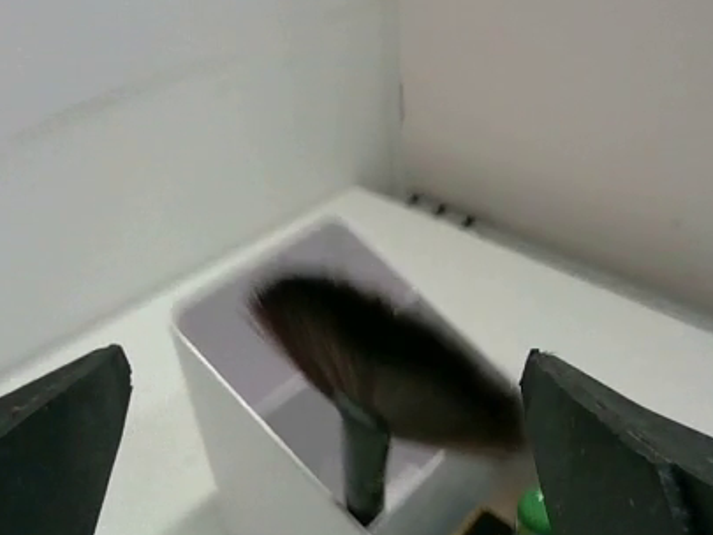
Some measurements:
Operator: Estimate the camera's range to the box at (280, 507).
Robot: 0.265 m
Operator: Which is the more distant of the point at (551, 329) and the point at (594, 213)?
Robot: the point at (594, 213)
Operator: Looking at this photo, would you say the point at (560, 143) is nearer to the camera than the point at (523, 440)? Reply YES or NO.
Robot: NO
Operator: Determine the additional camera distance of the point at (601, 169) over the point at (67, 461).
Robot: 0.389 m
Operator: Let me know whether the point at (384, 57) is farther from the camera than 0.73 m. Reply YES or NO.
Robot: NO
